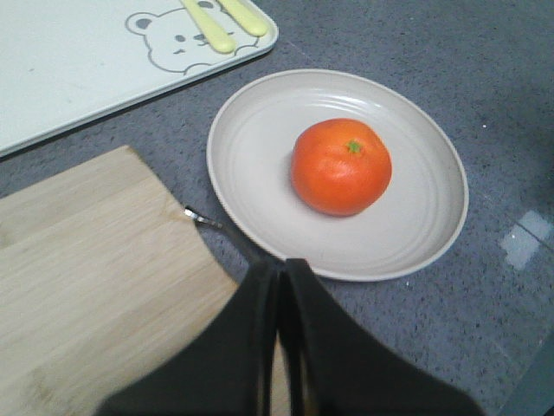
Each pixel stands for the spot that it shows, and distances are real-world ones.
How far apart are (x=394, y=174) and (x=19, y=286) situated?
27.7 cm

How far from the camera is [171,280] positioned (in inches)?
10.07

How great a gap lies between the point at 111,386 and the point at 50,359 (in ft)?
0.116

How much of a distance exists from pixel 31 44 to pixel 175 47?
0.119 meters

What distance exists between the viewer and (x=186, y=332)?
0.240 metres

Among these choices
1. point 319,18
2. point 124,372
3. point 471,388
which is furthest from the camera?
point 319,18

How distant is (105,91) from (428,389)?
13.62 inches

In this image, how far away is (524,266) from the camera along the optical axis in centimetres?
32.3

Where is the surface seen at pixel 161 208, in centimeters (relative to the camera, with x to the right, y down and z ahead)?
(-7.7, 1.3, 28.2)

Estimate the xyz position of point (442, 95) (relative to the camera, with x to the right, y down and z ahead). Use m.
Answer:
(0.164, -0.092, 0.425)

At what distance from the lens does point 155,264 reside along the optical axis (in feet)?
0.850

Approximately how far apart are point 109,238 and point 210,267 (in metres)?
0.065

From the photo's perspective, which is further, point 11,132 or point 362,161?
point 11,132

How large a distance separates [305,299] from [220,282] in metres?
0.173

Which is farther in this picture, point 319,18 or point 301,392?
point 319,18

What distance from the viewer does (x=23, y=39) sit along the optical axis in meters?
0.367

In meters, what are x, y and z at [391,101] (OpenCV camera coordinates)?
(0.100, -0.077, 0.375)

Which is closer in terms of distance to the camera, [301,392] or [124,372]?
[301,392]

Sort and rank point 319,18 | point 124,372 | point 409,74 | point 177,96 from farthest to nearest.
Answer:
point 319,18, point 409,74, point 177,96, point 124,372

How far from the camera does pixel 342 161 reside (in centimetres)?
28.1

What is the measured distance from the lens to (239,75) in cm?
39.3

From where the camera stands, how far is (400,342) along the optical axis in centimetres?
27.4

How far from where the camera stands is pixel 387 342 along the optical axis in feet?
0.893
